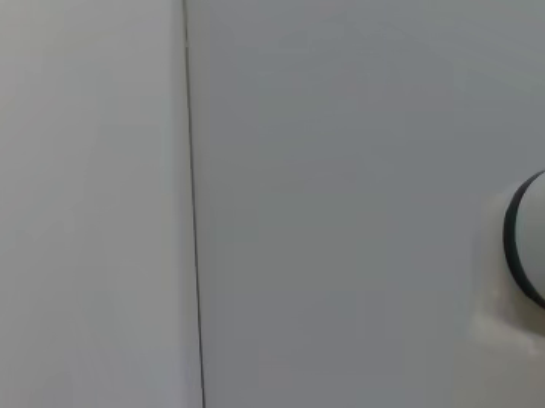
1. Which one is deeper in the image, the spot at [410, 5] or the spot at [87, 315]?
The spot at [410, 5] is further.
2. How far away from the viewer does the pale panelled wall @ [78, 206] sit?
Depth: 77.9 centimeters.
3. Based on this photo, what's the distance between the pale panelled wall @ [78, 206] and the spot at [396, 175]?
roughly 31.0 centimeters
